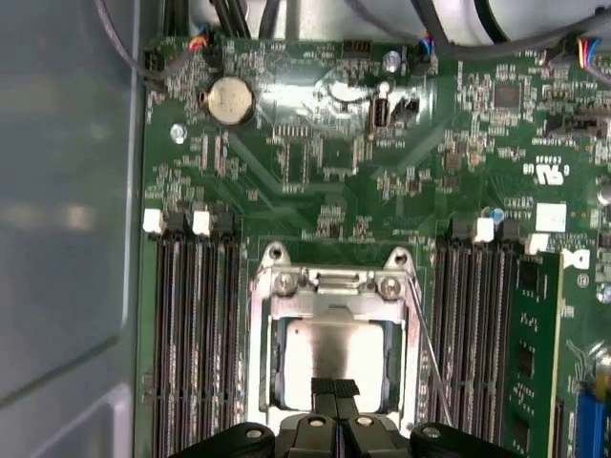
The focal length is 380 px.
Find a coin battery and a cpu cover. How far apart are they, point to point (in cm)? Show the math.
Coin battery: pixel (229, 100), depth ≈ 16.4 cm
Cpu cover: pixel (335, 285), depth ≈ 16.4 cm
Difference in the image plane ≈ 9.3 cm
Depth difference = 16.4 - 16.4 = 0.0 cm
Distance = sqrt(difference in the image plane^2 + depth difference^2) = sqrt(9.3^2 + 0.0^2) = 9.3 cm
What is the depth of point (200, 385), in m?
0.171
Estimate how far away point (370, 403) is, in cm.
16.3
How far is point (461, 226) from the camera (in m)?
0.151
